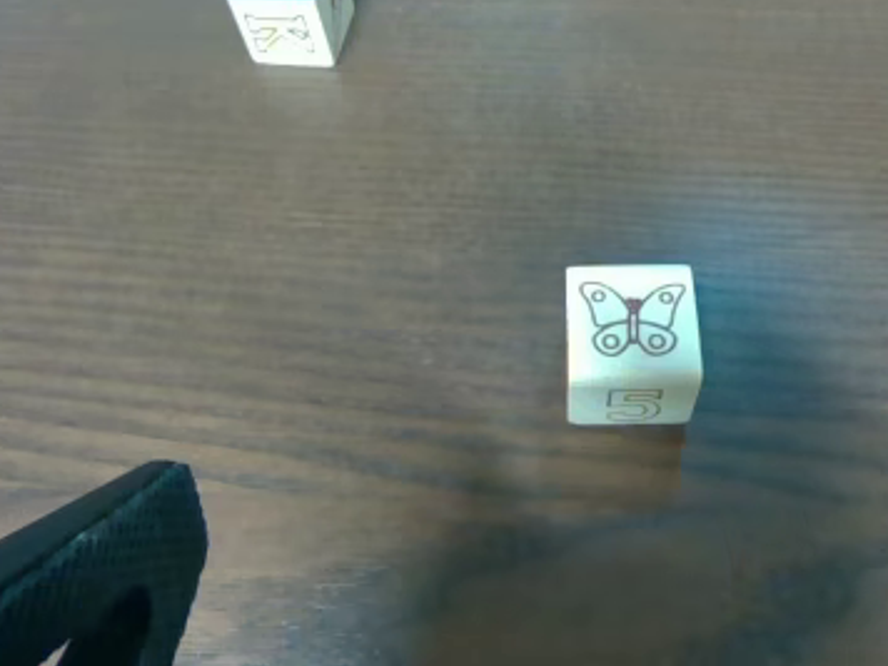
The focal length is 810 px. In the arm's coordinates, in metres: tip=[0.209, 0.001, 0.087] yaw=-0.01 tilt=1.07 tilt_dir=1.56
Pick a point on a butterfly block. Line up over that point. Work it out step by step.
Butterfly block: pixel (629, 303)
Going straight down, the gripper lands at: (558, 637)
Offset right in the picture ~ 0.015 m
Offset up in the picture ~ 0.065 m
Picture right, in the arm's axes = (cos(yaw), sin(yaw)) = (cos(-0.01), sin(-0.01)) = (1.000, -0.010)
Picture up, in the arm's axes = (-sin(yaw), cos(yaw)) = (0.010, 1.000)
Move = offset right * picture right + offset up * picture up = 0.015 * (1.000, -0.010) + 0.065 * (0.010, 1.000) = (0.016, 0.065) m
Goal = tip + move = (0.209, 0.001) + (0.016, 0.065) = (0.225, 0.066) m
Length of the move = sqrt(0.016**2 + 0.065**2) = 0.067 m
Lined up before the move (within 0.02 m)? 0.067 >= 0.02, so no
